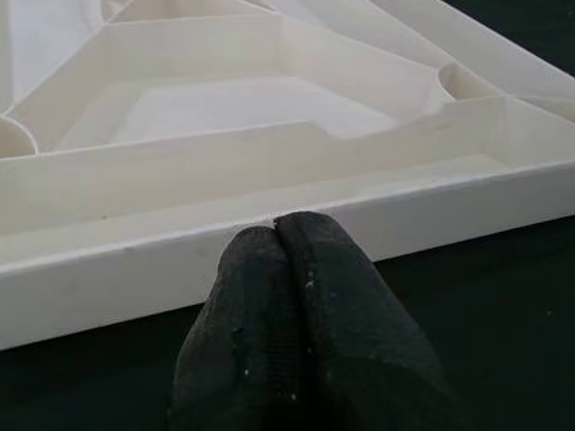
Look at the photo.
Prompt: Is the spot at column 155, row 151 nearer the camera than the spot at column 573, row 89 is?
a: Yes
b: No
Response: a: Yes

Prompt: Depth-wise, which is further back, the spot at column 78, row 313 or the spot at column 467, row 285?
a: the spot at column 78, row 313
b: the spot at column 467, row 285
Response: b: the spot at column 467, row 285

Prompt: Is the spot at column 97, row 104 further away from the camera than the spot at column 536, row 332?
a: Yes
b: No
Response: a: Yes

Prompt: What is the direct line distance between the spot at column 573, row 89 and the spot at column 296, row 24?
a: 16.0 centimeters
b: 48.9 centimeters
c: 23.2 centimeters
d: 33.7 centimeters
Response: a: 16.0 centimeters

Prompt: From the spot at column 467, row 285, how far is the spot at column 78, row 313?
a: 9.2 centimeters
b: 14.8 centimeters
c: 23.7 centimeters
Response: b: 14.8 centimeters

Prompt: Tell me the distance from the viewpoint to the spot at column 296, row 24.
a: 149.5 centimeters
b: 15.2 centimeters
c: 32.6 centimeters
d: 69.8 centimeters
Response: c: 32.6 centimeters

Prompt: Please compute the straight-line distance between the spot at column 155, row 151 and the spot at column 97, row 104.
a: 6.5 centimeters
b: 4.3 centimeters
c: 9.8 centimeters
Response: c: 9.8 centimeters

